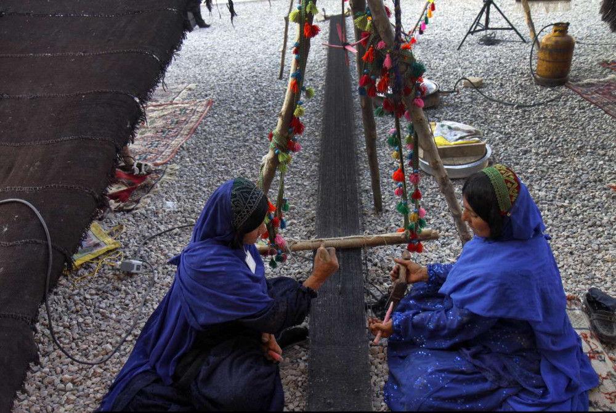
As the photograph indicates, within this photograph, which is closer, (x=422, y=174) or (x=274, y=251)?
(x=274, y=251)

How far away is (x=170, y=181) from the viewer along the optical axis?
441 cm

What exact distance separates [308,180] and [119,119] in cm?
188

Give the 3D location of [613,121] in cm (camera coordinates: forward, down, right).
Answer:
(450, -85, 305)

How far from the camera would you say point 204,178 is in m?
4.45

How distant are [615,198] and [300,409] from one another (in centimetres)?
289

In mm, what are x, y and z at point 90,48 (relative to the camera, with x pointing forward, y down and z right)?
(3242, -1137, -1563)

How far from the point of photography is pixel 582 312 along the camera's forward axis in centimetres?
242

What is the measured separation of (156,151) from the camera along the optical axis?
16.6 feet

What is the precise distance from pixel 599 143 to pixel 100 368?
14.7 feet

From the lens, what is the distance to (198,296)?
182 centimetres

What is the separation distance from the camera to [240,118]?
18.4 feet

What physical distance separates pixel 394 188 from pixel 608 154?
75.7 inches

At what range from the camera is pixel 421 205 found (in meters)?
3.74

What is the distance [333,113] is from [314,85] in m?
1.11

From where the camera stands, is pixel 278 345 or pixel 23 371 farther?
pixel 278 345

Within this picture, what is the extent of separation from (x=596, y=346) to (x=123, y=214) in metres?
3.55

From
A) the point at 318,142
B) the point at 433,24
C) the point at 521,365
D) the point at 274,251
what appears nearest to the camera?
the point at 521,365

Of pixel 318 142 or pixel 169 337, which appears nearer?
pixel 169 337

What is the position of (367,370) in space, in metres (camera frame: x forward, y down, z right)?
(2.26, 0.82, 0.30)

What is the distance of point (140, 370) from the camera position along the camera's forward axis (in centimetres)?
195

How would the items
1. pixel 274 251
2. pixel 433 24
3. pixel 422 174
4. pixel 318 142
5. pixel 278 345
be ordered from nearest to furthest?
pixel 278 345, pixel 274 251, pixel 422 174, pixel 318 142, pixel 433 24

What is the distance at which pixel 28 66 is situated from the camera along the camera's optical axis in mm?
3119
